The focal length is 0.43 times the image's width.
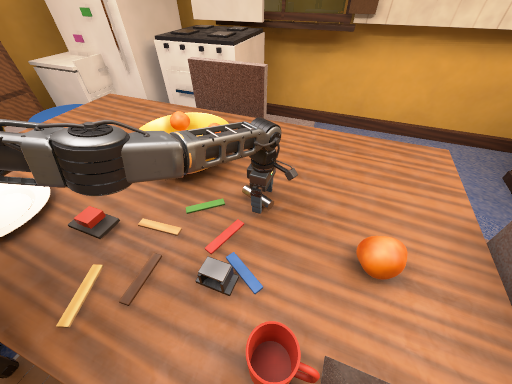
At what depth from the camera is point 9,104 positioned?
1.97 m

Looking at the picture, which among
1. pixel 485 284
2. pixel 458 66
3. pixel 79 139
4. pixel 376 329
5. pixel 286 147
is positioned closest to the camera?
pixel 79 139

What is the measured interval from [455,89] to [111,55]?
330.4 cm

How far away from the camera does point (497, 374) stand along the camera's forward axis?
1.369 feet

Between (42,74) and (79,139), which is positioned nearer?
(79,139)

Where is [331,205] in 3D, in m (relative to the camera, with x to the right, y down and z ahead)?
(0.238, 0.042, 0.730)

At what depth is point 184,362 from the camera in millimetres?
433

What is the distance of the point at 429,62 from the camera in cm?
221.7

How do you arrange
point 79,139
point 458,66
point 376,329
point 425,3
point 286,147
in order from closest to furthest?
point 79,139, point 376,329, point 286,147, point 425,3, point 458,66

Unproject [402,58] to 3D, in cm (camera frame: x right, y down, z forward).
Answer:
(143.3, -130.6, 227.1)

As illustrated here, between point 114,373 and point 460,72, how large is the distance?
3154 millimetres

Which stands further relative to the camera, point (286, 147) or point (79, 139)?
point (286, 147)

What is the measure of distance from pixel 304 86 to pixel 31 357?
2.98m

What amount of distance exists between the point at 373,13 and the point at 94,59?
2511 millimetres

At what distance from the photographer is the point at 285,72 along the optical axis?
2748 millimetres

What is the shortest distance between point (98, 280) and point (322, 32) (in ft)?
9.17

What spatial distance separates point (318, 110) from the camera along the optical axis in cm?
276.4

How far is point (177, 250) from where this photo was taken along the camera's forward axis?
612 mm

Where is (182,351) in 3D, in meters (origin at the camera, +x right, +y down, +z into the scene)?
(-0.141, 0.306, 0.446)

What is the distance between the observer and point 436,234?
646mm

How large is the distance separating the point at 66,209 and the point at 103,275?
0.31 metres

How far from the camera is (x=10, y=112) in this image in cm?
198.8

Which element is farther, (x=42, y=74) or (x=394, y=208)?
(x=42, y=74)
